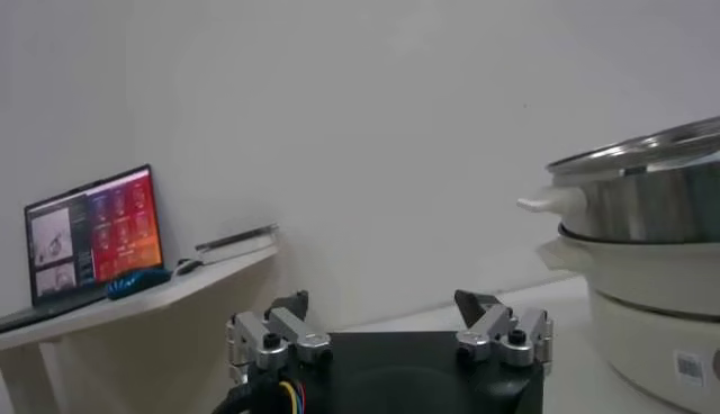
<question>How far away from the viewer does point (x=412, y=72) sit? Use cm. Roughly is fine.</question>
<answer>69 centimetres</answer>
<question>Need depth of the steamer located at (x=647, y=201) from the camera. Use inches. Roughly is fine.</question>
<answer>11 inches</answer>
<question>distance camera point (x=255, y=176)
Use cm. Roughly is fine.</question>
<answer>74 centimetres</answer>
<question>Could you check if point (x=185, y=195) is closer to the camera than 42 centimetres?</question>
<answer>no</answer>
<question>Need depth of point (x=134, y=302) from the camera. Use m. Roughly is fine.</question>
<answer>0.43 metres</answer>
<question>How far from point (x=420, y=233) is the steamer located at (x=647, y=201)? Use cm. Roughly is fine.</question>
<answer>45 centimetres</answer>
